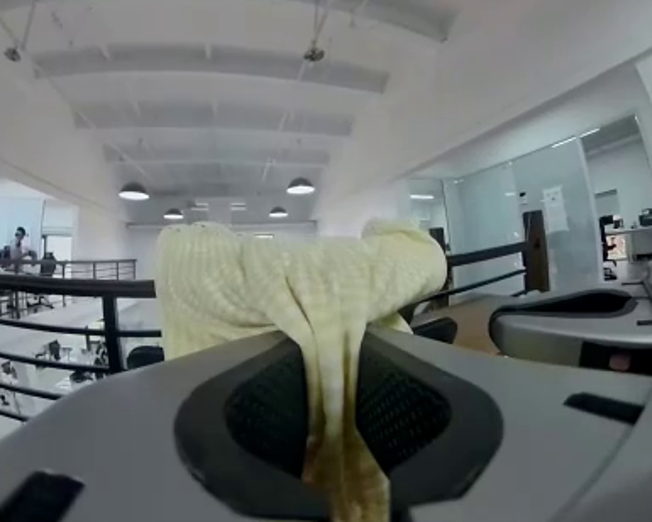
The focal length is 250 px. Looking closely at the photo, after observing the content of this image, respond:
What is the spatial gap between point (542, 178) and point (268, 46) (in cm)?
445.1

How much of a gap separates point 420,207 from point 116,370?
4938mm

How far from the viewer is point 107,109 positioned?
2933mm

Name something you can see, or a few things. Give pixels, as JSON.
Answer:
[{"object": "yellow garment", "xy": [295, 288]}]

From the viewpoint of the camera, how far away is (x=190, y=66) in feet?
8.21

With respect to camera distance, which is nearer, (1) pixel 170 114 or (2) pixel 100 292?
(2) pixel 100 292

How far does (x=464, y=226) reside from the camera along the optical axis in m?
4.59

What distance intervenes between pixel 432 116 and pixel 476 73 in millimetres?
793

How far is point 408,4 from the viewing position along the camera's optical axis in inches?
69.53

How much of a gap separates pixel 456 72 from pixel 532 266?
2.24 meters

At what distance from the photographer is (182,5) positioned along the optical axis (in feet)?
5.26

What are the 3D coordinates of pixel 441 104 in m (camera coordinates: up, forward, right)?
(1.840, 2.559, 1.429)

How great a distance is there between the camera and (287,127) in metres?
4.16

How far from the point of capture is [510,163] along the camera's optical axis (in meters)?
3.50

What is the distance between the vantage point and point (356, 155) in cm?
449.2

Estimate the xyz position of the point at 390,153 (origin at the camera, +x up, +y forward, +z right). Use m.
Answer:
(1.628, 3.637, 1.008)

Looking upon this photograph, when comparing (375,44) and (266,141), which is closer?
(375,44)

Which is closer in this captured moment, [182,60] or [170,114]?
[182,60]
